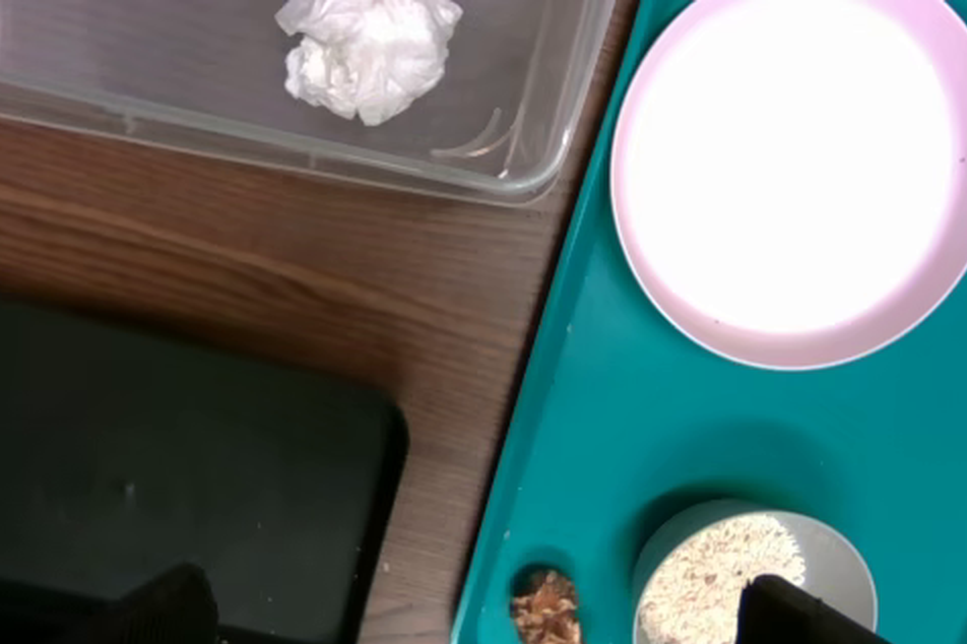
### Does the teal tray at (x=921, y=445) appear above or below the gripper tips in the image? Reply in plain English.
The teal tray at (x=921, y=445) appears above the gripper tips in the image.

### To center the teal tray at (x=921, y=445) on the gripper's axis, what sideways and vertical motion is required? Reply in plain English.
The in-plane displacement from the gripper axis to the teal tray at (x=921, y=445) amounts to 24.0 centimetres to the right and 12.2 centimetres down.

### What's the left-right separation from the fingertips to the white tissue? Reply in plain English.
The off-center distance of the white tissue from the gripper centerline is 4.6 centimetres to the left.

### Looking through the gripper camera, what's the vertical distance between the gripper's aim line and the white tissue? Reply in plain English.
The up/down offset of the white tissue from the tool axis, in the tool frame, is 6.6 centimetres up.

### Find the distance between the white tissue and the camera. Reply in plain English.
The white tissue lies at roughly 27.3 centimetres from the camera.

